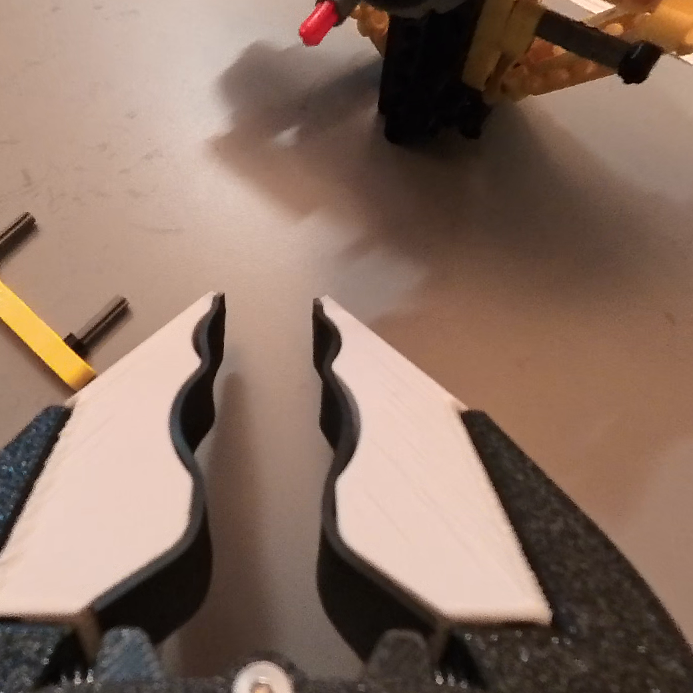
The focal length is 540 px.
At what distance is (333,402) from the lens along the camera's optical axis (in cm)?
10.5

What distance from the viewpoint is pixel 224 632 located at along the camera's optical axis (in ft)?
0.452

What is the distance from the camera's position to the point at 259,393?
0.529ft

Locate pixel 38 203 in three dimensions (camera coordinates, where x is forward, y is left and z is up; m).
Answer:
(0.179, 0.111, 0.051)

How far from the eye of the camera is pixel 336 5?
102 millimetres

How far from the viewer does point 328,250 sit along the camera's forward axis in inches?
7.09

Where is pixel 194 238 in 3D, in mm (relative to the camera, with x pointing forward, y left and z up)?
(178, 53, 37)

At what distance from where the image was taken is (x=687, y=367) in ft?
0.570

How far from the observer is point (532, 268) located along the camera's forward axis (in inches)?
7.18

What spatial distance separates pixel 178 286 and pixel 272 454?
0.210 feet

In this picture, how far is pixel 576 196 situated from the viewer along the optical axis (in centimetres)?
19.3

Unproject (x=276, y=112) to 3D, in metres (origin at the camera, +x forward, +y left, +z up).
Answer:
(0.199, 0.028, 0.086)

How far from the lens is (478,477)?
8.4cm
